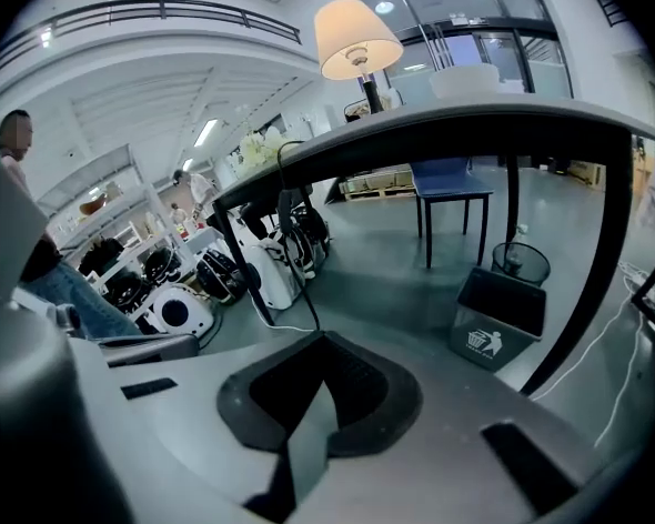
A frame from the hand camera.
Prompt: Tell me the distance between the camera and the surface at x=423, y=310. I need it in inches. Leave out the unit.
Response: 29

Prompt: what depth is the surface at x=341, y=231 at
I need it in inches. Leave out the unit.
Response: 65

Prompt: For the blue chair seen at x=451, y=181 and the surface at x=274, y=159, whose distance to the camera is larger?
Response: blue chair seen at x=451, y=181

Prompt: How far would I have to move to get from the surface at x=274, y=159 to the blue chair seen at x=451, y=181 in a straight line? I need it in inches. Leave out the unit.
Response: 40

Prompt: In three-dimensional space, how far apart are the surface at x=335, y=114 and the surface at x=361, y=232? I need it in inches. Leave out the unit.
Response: 108

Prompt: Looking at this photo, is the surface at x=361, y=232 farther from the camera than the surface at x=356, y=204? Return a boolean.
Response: false

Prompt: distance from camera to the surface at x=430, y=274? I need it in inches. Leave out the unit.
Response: 35

